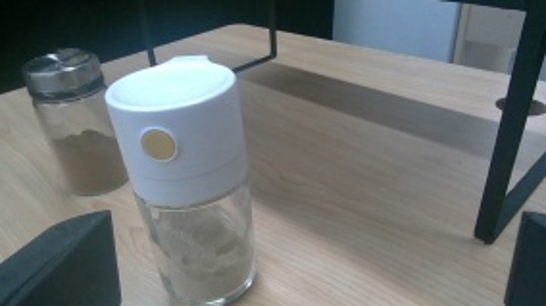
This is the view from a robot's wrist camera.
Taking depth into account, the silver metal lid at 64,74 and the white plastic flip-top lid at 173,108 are 0.209 m apart.
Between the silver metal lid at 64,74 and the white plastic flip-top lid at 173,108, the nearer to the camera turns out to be the white plastic flip-top lid.
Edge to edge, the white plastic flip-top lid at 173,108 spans 0.064 m.
